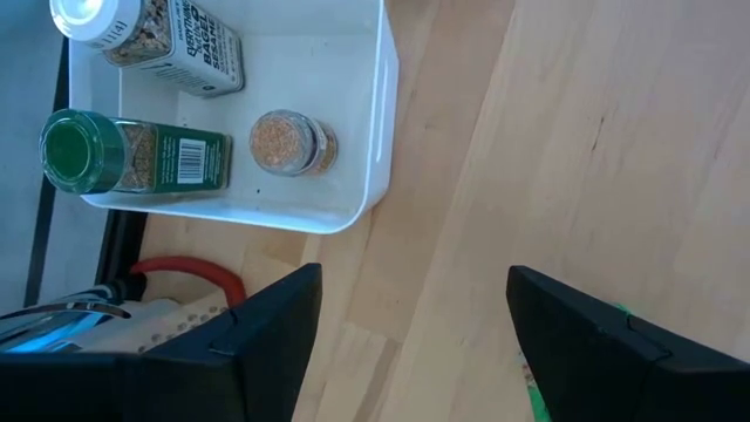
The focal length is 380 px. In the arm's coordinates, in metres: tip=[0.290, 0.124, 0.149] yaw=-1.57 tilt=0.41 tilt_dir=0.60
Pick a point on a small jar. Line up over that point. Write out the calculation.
Small jar: at (293, 141)
Spot straight below the gripper: (449, 239)
Error right in the picture ≈ -0.083 m
Error up in the picture ≈ 0.061 m
Picture right, in the arm's axes = (cos(yaw), sin(yaw)) = (cos(-1.57), sin(-1.57)) = (0.001, -1.000)
Picture up, in the arm's axes = (-sin(yaw), cos(yaw)) = (1.000, 0.001)
Move = error right × picture right + error up × picture up = -0.083 × (0.001, -1.000) + 0.061 × (1.000, 0.001) = (0.061, 0.083) m
New position = tip + move = (0.290, 0.124) + (0.061, 0.083) = (0.351, 0.207) m
Distance to move = √(0.061² + 0.083²) = 0.103 m
Lined up before moving (within 0.02 m)? 0.103 ≥ 0.02, so no
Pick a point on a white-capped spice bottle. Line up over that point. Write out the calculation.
White-capped spice bottle: at (159, 36)
Spot straight below the gripper: (449, 239)
Error right in the picture ≈ -0.152 m
Error up in the picture ≈ 0.118 m
Picture right, in the arm's axes = (cos(yaw), sin(yaw)) = (cos(-1.57), sin(-1.57)) = (0.001, -1.000)
Picture up, in the arm's axes = (-sin(yaw), cos(yaw)) = (1.000, 0.001)
Move = error right × picture right + error up × picture up = -0.152 × (0.001, -1.000) + 0.118 × (1.000, 0.001) = (0.118, 0.152) m
New position = tip + move = (0.290, 0.124) + (0.118, 0.152) = (0.408, 0.276) m
Distance to move = √(0.118² + 0.152²) = 0.192 m
Lined up before moving (within 0.02 m)? 0.192 ≥ 0.02, so no
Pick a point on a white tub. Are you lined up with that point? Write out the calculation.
White tub: at (319, 47)
Spot straight below the gripper: (449, 239)
Error right in the picture ≈ -0.090 m
Error up in the picture ≈ 0.139 m
Picture right, in the arm's axes = (cos(yaw), sin(yaw)) = (cos(-1.57), sin(-1.57)) = (0.001, -1.000)
Picture up, in the arm's axes = (-sin(yaw), cos(yaw)) = (1.000, 0.001)
Move = error right × picture right + error up × picture up = -0.090 × (0.001, -1.000) + 0.139 × (1.000, 0.001) = (0.139, 0.090) m
New position = tip + move = (0.290, 0.124) + (0.139, 0.090) = (0.429, 0.214) m
Distance to move = √(0.139² + 0.090²) = 0.166 m
Lined up (within 0.02 m)? 0.166 ≥ 0.02, so no
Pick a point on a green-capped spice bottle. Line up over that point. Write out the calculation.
Green-capped spice bottle: at (106, 154)
Spot straight below the gripper: (449, 239)
Error right in the picture ≈ -0.166 m
Error up in the picture ≈ 0.050 m
Picture right, in the arm's axes = (cos(yaw), sin(yaw)) = (cos(-1.57), sin(-1.57)) = (0.001, -1.000)
Picture up, in the arm's axes = (-sin(yaw), cos(yaw)) = (1.000, 0.001)
Move = error right × picture right + error up × picture up = -0.166 × (0.001, -1.000) + 0.050 × (1.000, 0.001) = (0.050, 0.166) m
New position = tip + move = (0.290, 0.124) + (0.050, 0.166) = (0.340, 0.290) m
Distance to move = √(0.050² + 0.166²) = 0.173 m
Lined up before moving (within 0.02 m)? 0.173 ≥ 0.02, so no
